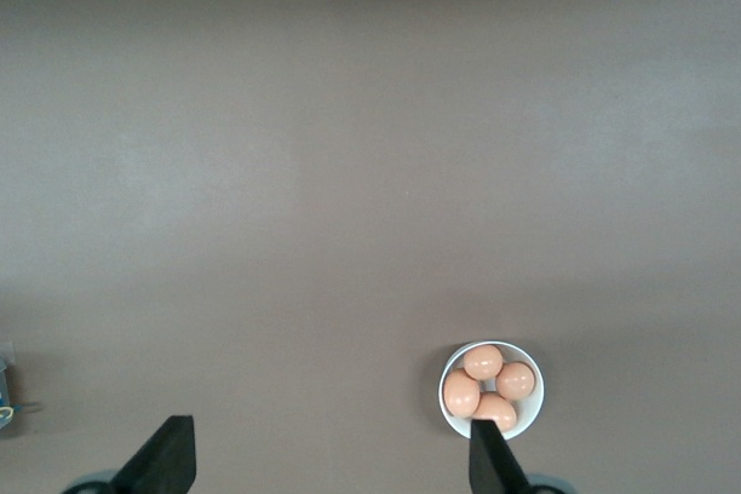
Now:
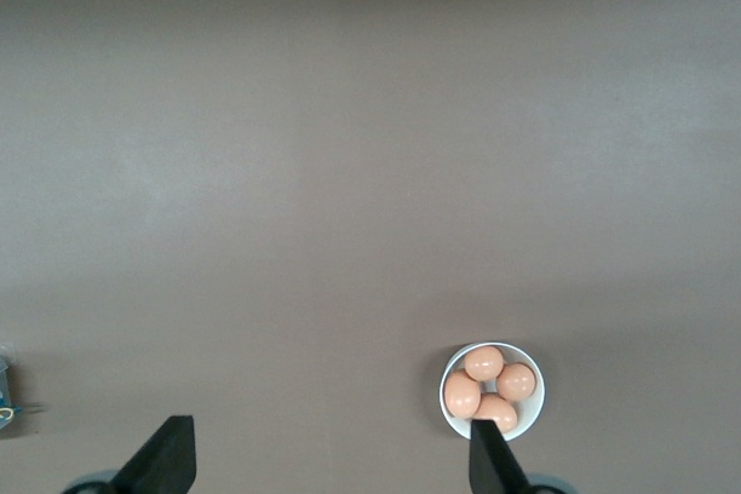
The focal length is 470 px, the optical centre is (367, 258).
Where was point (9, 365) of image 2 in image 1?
[7, 365]
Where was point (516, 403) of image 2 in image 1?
[515, 402]
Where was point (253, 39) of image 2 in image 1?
[251, 38]
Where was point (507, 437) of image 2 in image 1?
[507, 436]
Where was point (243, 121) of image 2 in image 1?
[242, 120]
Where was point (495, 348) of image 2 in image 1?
[494, 346]
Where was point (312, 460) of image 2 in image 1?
[312, 460]
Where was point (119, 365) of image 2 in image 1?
[118, 364]
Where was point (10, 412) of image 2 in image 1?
[9, 411]
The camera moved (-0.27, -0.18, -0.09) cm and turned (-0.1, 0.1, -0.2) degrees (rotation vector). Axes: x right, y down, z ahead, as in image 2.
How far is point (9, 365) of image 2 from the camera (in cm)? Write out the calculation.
In image 1: (7, 365)
Lens distortion: small
Corrected for the turn = (7, 365) rotated by (0.1, -0.1, 0.2) degrees = (5, 363)
Parallax in x = 5 - 9 = -4 px, too small to triangulate
Estimated depth: about 57.4 cm
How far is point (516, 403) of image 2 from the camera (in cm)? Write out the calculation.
In image 1: (515, 402)
Lens distortion: small
Corrected for the turn = (515, 402) rotated by (0.1, -0.1, 0.2) degrees = (514, 402)
Parallax in x = 514 - 516 = -2 px, too small to triangulate
Estimated depth: about 54.1 cm
